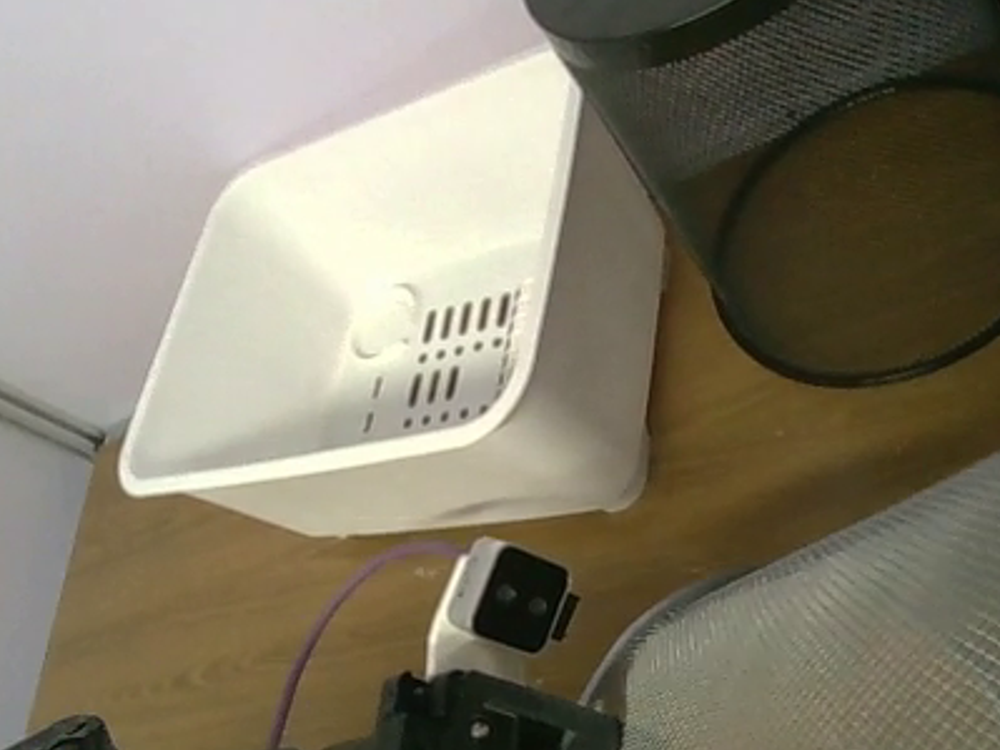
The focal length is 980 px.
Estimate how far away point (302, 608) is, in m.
0.753
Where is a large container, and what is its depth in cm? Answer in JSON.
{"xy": [773, 11], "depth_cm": 38.1}
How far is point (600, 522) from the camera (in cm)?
63.7
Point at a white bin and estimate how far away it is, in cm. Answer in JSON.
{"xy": [417, 317], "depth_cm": 79.4}
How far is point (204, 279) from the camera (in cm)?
72.7
